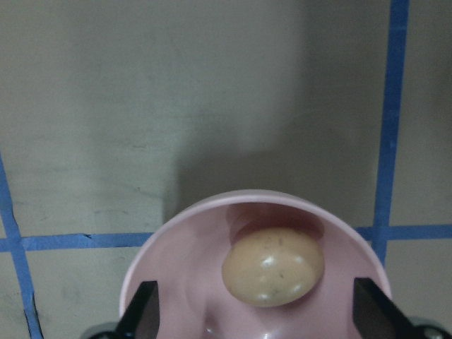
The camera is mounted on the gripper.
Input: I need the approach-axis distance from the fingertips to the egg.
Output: 22 mm.
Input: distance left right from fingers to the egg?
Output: Right by 12 mm.
